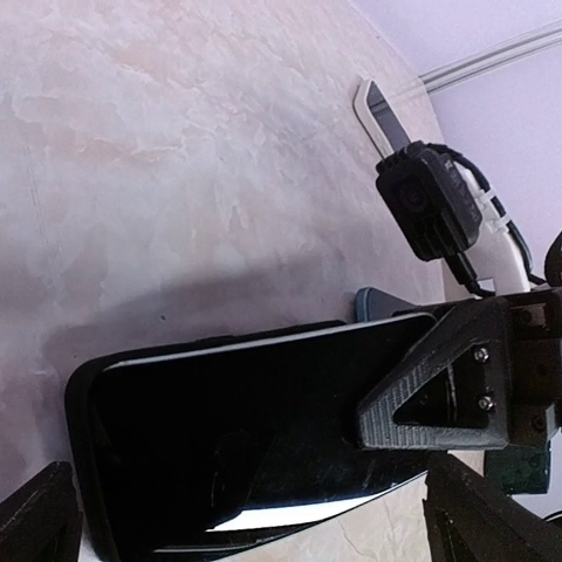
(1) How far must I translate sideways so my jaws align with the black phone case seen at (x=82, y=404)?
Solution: Close to 47 millimetres to the left.
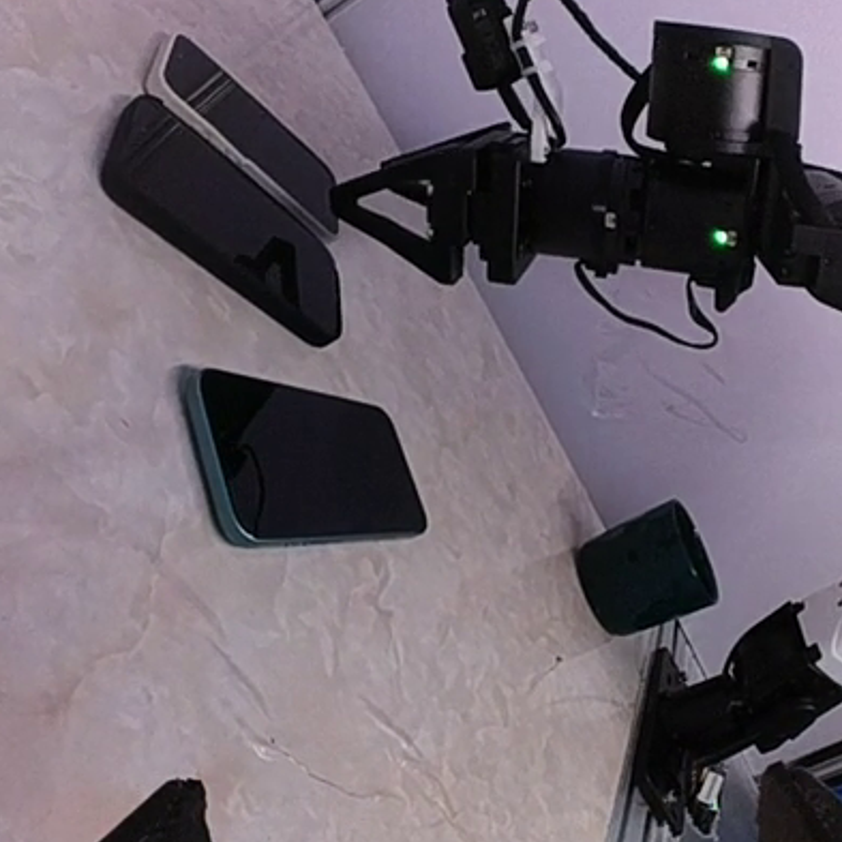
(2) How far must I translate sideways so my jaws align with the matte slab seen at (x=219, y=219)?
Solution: Close to 118 millimetres to the left.
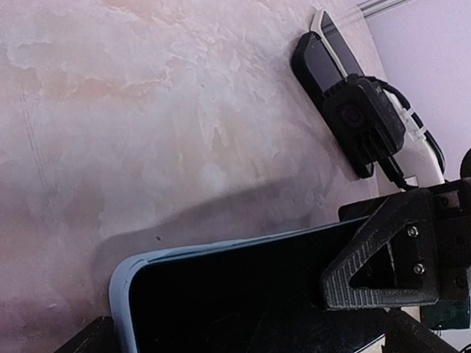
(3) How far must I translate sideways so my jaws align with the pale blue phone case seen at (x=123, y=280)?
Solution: Close to 42 millimetres to the left.
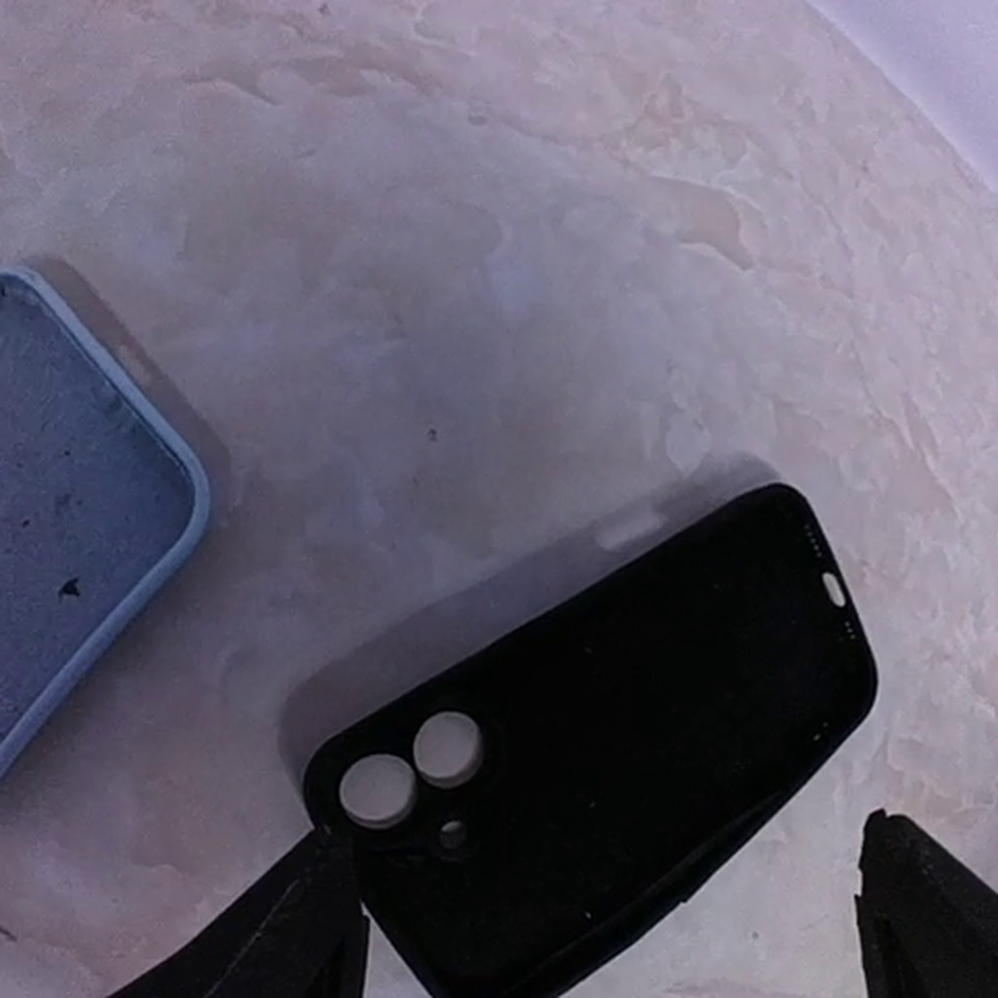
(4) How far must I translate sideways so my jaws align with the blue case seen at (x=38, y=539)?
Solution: Close to 109 millimetres to the left.
